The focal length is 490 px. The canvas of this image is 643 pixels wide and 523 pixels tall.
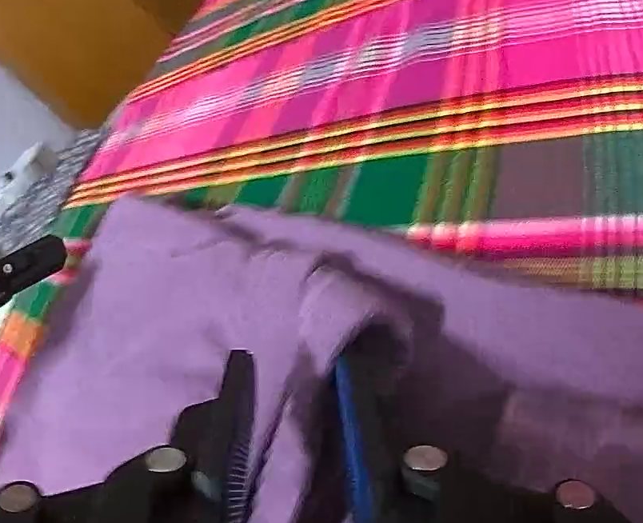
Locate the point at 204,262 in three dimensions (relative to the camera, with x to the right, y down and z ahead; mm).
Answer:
(-47, 1, 192)

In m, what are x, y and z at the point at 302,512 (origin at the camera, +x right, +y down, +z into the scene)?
(-0.004, 0.069, 0.123)

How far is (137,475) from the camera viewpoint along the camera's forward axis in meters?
0.07

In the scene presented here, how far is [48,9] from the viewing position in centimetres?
103.2

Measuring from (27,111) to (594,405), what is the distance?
1.94m

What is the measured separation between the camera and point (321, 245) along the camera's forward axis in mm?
177

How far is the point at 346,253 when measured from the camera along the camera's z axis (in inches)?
6.62

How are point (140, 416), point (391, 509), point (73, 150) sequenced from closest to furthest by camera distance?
1. point (391, 509)
2. point (140, 416)
3. point (73, 150)

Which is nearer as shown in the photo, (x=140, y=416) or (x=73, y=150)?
(x=140, y=416)

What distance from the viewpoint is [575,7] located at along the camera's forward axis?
19.0 cm

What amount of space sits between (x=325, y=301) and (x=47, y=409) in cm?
18.4

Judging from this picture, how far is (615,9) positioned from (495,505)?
0.22 meters

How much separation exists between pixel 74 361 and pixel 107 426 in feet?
0.19

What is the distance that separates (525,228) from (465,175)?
36 mm

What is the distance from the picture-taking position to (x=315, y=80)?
0.933 ft

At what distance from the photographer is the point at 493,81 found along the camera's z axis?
19.7 centimetres

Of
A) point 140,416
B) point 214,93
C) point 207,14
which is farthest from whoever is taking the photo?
point 207,14

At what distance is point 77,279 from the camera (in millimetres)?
269

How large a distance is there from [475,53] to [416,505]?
20.7cm

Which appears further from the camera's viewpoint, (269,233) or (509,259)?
(269,233)

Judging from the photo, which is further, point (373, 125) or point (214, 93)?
point (214, 93)

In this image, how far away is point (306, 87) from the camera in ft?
0.94

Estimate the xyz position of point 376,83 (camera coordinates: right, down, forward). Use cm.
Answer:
(2.9, -9.3, 24.6)
